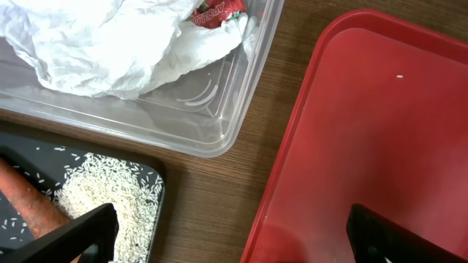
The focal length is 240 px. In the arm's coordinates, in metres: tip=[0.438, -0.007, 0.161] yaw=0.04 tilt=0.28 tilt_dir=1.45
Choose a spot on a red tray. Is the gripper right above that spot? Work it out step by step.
Red tray: at (374, 149)
Spot straight below the gripper: (226, 136)
Offset right in the image ≈ 0.171 m
Offset up in the image ≈ -0.015 m
Image right, in the arm's axes = (cos(yaw), sin(yaw)) = (cos(0.04), sin(0.04)) = (0.999, 0.040)
Image up, in the arm's axes = (-sin(yaw), cos(yaw)) = (-0.040, 0.999)
Move = offset right × image right + offset up × image up = 0.171 × (0.999, 0.040) + (-0.015) × (-0.040, 0.999) = (0.171, -0.008) m
New position = tip + move = (0.438, -0.007) + (0.171, -0.008) = (0.609, -0.015) m
Distance to move = √(0.171² + (-0.008)²) = 0.171 m
Lined up (within 0.02 m)? 0.171 ≥ 0.02, so no
